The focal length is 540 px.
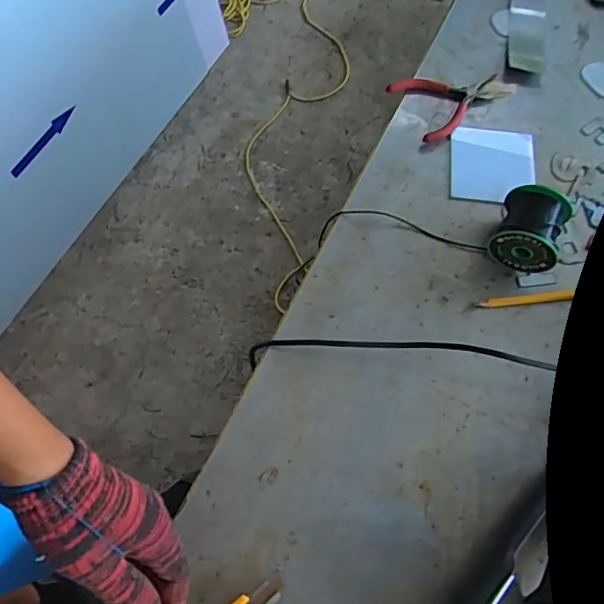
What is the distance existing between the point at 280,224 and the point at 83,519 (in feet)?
3.972

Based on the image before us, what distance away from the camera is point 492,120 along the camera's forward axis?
2.274 ft

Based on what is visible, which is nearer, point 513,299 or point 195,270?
point 513,299

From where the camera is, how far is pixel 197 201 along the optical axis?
149.1 centimetres

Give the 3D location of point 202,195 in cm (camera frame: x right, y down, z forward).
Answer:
(-28.0, -30.2, 151.4)

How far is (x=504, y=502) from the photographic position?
50.8 centimetres

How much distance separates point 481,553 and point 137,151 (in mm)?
1387

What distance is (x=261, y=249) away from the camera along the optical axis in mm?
1449

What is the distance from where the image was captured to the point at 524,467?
0.522 meters

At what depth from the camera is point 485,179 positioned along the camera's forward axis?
0.642 m

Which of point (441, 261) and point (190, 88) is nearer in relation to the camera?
point (441, 261)

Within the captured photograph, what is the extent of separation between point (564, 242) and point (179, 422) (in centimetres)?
94.0

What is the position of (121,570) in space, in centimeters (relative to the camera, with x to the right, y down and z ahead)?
(-11.9, 17.7, 35.4)

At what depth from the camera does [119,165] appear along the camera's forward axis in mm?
1494

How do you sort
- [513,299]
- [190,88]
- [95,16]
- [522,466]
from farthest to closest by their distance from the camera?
[190,88] > [95,16] > [513,299] > [522,466]

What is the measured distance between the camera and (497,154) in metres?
0.653

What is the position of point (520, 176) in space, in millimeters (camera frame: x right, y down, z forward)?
(259, -149, 636)

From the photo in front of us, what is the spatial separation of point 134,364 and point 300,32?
4.087 ft

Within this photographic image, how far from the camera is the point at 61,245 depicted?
149.7cm

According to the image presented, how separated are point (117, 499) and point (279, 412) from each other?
0.653ft

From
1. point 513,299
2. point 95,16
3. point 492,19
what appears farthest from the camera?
point 95,16

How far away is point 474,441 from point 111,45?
4.180 ft

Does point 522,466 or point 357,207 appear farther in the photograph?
point 357,207
